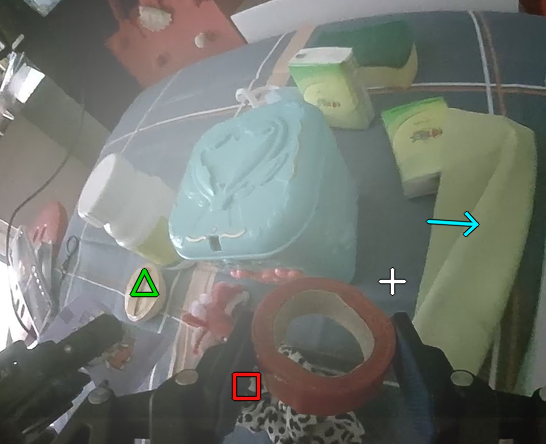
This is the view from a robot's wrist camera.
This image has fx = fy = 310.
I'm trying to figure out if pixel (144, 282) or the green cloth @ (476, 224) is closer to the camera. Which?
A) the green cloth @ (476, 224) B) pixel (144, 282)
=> A)
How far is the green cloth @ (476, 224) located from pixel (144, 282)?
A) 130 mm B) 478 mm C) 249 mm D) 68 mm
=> C)
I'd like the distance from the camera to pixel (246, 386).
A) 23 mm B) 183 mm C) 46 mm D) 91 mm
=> D)
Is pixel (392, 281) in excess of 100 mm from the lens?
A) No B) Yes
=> B)
